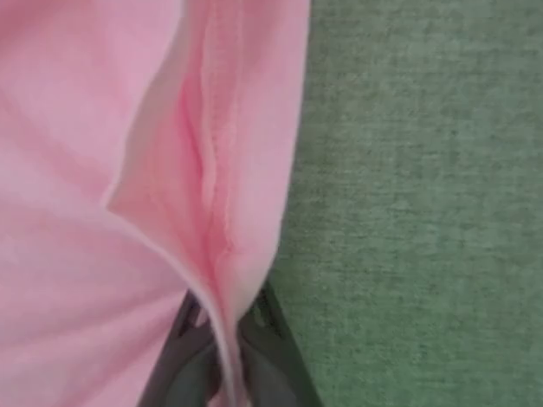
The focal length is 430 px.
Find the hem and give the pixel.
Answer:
(242, 80)

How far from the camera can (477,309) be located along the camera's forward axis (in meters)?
0.107

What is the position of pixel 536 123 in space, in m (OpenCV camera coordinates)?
(0.064, -0.020, 0.110)

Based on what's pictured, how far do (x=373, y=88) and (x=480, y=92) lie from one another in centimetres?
2.6

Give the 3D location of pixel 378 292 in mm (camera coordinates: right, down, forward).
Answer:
(26, 22, 108)

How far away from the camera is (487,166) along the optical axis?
11.0 cm

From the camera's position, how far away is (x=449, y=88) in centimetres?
11.1

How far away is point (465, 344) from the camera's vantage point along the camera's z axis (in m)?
0.107

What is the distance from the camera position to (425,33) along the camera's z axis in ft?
0.361

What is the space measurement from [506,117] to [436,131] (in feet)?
0.055

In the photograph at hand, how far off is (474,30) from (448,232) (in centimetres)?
5.0

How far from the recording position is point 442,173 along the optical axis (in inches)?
4.36

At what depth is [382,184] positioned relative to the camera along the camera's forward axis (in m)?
0.110

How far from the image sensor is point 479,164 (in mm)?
110
